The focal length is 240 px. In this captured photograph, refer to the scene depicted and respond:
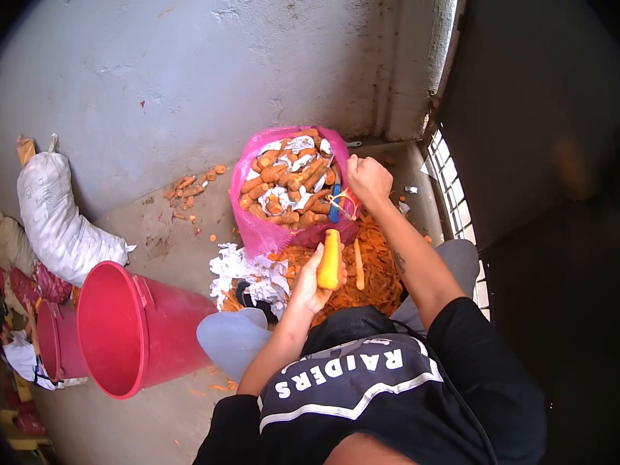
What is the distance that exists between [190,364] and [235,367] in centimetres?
35.6

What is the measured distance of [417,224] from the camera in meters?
0.984

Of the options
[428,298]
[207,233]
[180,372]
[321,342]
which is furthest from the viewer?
[207,233]

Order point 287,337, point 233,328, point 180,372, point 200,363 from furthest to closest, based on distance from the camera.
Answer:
1. point 200,363
2. point 180,372
3. point 233,328
4. point 287,337

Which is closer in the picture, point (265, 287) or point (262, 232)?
point (262, 232)

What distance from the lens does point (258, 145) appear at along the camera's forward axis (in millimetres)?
851

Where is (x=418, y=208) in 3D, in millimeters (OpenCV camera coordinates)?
(496, -116, 1009)

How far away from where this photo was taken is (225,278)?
1001 millimetres

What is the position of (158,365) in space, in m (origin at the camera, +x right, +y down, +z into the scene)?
(-0.447, 0.380, 0.506)

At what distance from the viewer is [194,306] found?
83.0 centimetres

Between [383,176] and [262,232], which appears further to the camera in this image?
[262,232]

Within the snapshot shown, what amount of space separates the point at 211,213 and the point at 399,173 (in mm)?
985

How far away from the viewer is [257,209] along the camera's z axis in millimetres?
820

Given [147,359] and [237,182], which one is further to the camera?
[237,182]

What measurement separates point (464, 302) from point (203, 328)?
540 mm

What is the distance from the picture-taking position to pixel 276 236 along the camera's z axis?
28.20 inches

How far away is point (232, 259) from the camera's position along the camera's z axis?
1.008 m

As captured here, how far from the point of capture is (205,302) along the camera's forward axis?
0.943m

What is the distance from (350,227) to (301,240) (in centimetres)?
19.7

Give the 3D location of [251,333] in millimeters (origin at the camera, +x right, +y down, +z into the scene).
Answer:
(-138, 236, 510)

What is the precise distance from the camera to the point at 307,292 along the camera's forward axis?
0.388 m

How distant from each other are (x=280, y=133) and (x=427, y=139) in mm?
728

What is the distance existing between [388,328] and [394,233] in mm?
186
